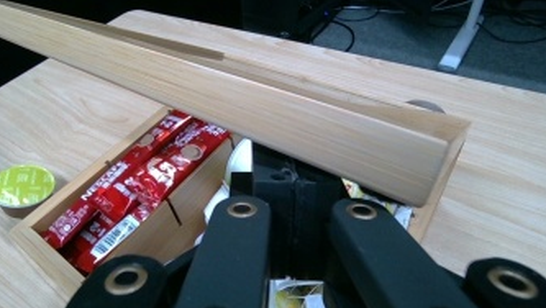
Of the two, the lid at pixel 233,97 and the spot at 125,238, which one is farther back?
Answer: spot at 125,238
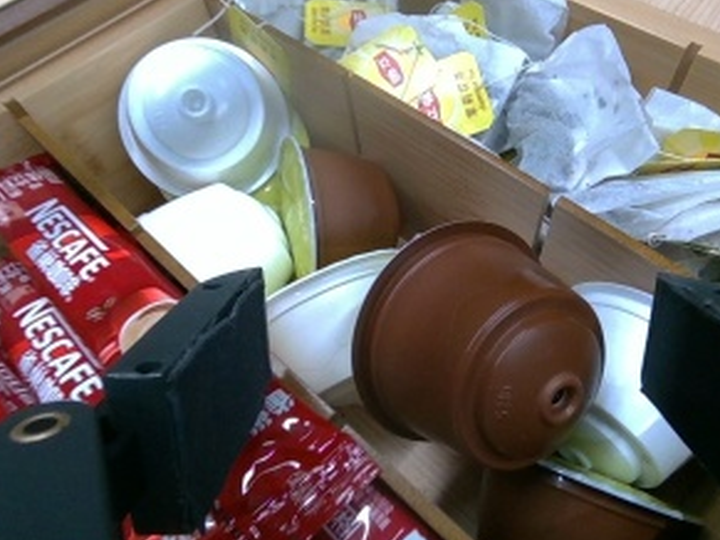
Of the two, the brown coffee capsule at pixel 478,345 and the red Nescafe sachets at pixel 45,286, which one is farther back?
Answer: red Nescafe sachets
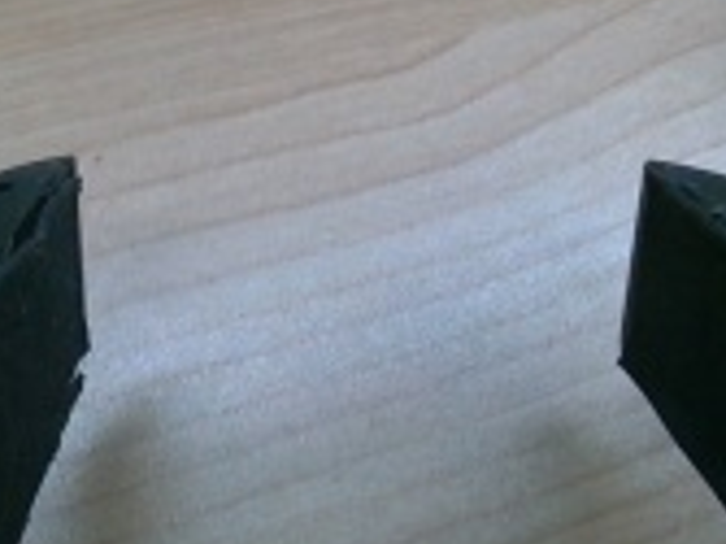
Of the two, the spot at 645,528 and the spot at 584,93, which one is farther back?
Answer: spot at 584,93
